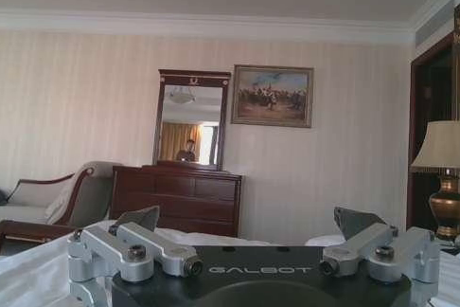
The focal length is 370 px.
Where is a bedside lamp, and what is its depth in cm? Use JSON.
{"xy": [449, 149], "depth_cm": 222.9}
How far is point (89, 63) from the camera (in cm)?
402.5
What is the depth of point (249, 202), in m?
3.68
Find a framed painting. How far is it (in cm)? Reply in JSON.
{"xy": [273, 95], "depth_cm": 379.1}
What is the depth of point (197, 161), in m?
3.75
